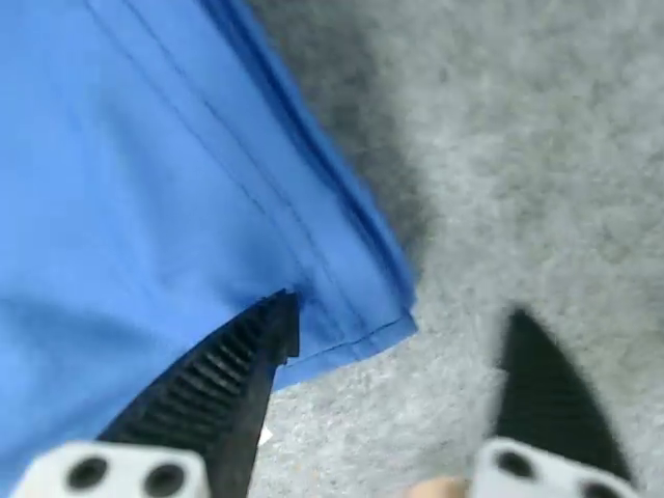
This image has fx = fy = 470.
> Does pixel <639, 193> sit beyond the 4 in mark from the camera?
yes
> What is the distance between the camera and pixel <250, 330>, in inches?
around 4.5 in
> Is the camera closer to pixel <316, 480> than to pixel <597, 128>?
no
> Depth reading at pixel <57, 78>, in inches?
around 4.3 in
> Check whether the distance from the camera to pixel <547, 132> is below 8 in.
yes
